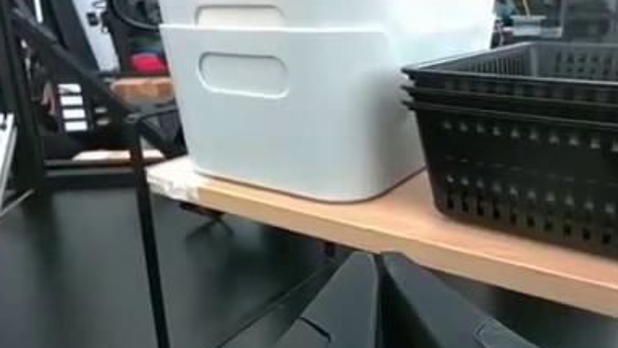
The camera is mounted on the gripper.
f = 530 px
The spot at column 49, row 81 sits 75.7 cm from the camera.
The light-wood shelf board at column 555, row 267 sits 19.5 cm from the camera.
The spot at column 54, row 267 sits 50.9 cm from the camera.
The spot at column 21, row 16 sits 72.4 cm from the camera.
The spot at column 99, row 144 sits 82.9 cm from the camera.
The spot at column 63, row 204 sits 66.5 cm from the camera.
